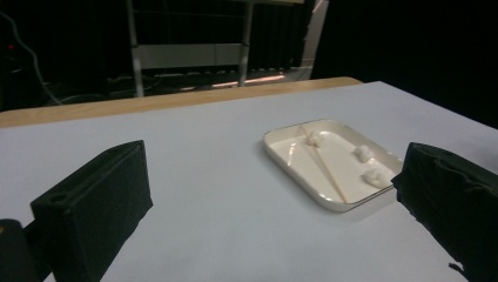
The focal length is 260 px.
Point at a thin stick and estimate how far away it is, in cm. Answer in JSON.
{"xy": [311, 143], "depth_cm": 37.1}
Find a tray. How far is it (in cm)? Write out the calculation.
Position in the image: (343, 168)
Edges: (276, 129), (379, 193)
Size in the image = sqrt((379 - 276)^2 + (193 - 129)^2) = 121 px
Physical size ≈ 15.2 cm
Depth = focal length * physical size / size in the image = 260 * 15.2 / 121 = 32.7 cm
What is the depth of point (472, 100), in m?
0.819
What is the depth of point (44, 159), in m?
0.284
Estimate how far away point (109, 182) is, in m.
0.070
